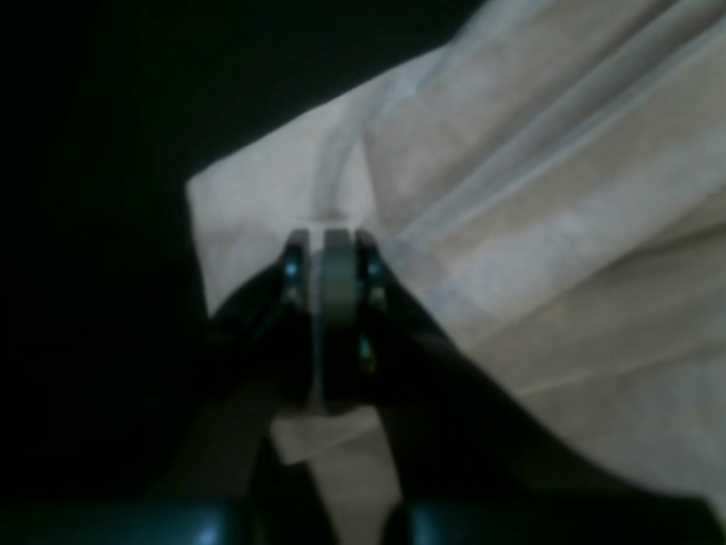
distance from camera to point (452, 63) (inches)? Format: JSON

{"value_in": 5.8}

What distance is point (360, 129) from the camera at (inches)? Format: JSON

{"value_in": 6.0}

depth from camera for point (705, 453)
In inches, please. Format: JSON

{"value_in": 6.3}

How far apart are point (360, 129) and point (653, 65) in real space, point to point (inches)? Format: JSON

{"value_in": 3.7}

Please tell me whether point (327, 84) or point (653, 65) is farther from the camera. Format: JSON

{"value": "point (327, 84)"}

Is point (119, 210) more than 4 inches from where the picture was taken? Format: JSON

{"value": true}

Let me check the distance from point (327, 84) to point (119, 210). In inches, please. Format: JSON

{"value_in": 4.6}

